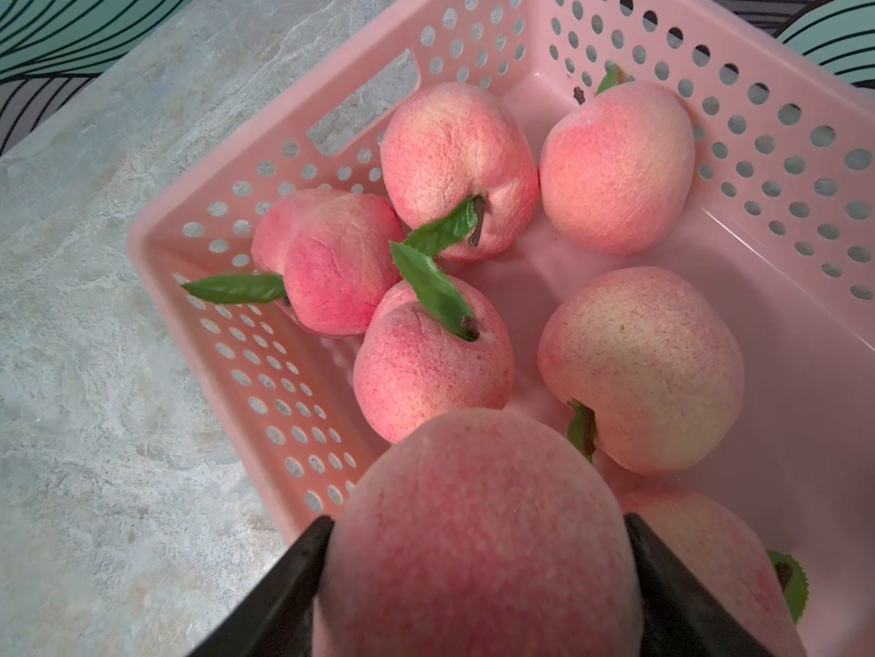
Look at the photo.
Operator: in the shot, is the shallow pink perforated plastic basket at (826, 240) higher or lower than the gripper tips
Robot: The shallow pink perforated plastic basket at (826, 240) is higher in the shot.
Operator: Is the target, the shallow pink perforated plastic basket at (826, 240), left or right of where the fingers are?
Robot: The shallow pink perforated plastic basket at (826, 240) lies to the gripper's right.
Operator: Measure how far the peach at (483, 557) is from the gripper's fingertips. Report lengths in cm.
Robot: The gap between the jaw tips and the peach at (483, 557) is about 3.0cm.
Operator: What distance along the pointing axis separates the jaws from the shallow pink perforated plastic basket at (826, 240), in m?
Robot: Measured along the approach axis, the fingertips are short of the shallow pink perforated plastic basket at (826, 240) by 0.106m.
